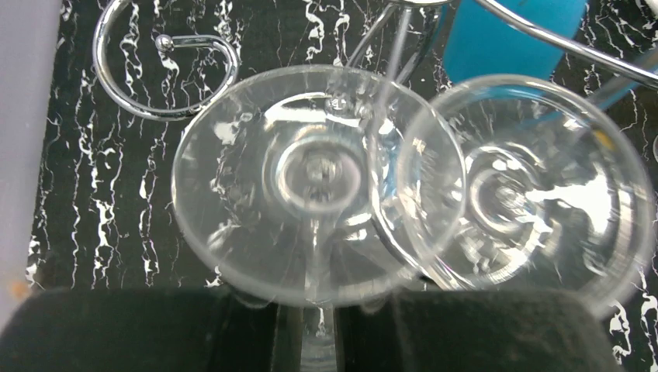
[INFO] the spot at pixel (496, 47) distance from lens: 21.9 centimetres.
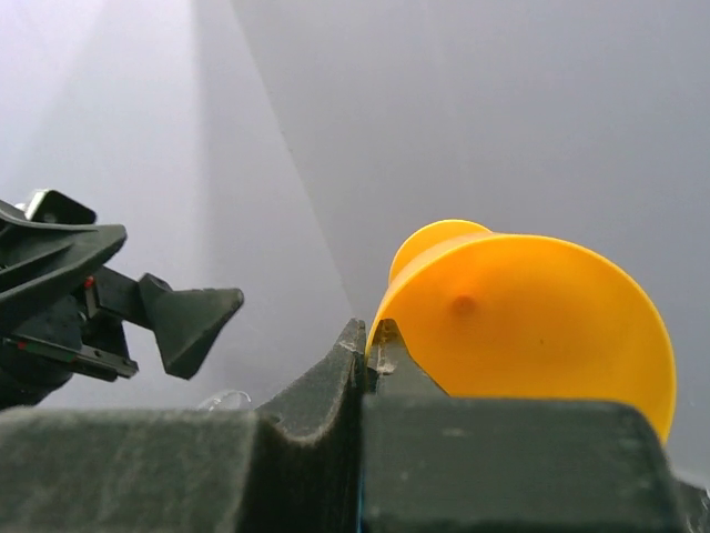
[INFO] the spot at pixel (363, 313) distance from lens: 104.6 centimetres.
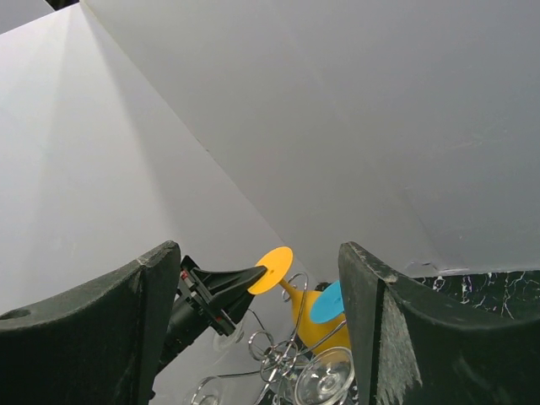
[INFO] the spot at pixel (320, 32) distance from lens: 62.6 centimetres.
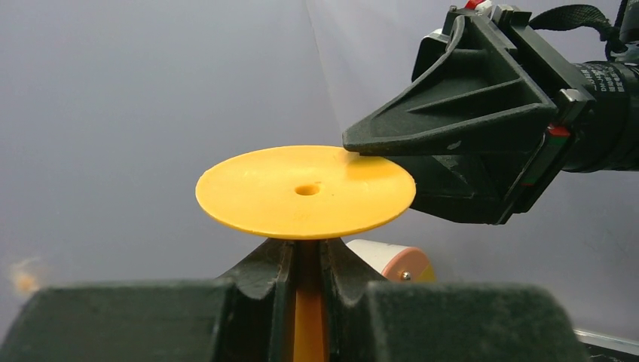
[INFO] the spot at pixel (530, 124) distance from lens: 12.6 centimetres.
